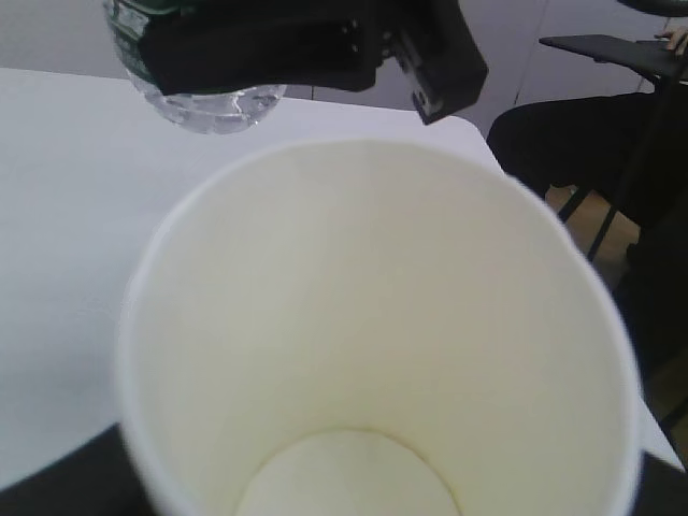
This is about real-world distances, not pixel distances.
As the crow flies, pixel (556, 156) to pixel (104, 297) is 100.7cm.
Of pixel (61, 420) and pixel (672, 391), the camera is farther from pixel (672, 391).
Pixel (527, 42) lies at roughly 170.9cm from the camera.
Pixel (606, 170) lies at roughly 105.1cm from the camera.
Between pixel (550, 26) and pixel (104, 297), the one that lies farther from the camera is pixel (550, 26).
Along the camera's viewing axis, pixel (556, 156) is 108.2cm out.
